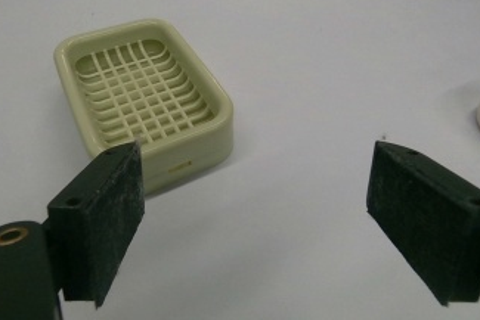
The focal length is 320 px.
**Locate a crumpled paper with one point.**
I can't answer that: there isn't a crumpled paper in the photo.

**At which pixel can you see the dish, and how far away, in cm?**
x=145, y=99, 20.8 cm

